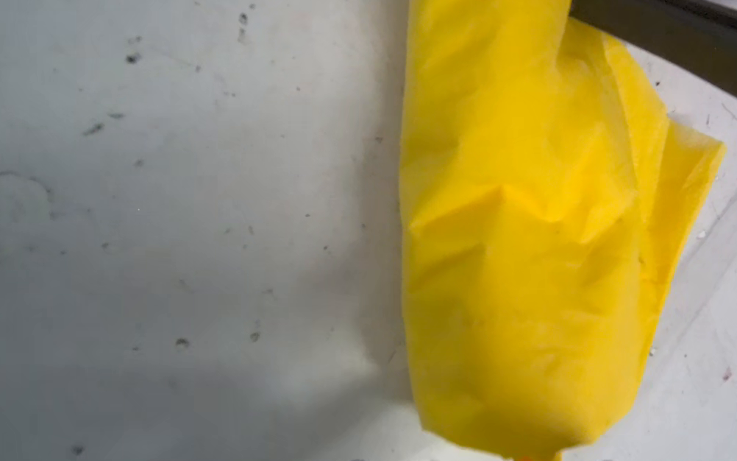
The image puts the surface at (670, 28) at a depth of 3.9 inches.
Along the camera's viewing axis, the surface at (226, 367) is 4.6 inches out.
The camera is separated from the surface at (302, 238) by 4.6 inches.
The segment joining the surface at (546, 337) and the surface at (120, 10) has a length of 3.8 inches.
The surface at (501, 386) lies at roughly 3.6 inches from the camera.
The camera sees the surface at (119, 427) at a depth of 4.4 inches.
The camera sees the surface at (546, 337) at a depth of 3.7 inches.
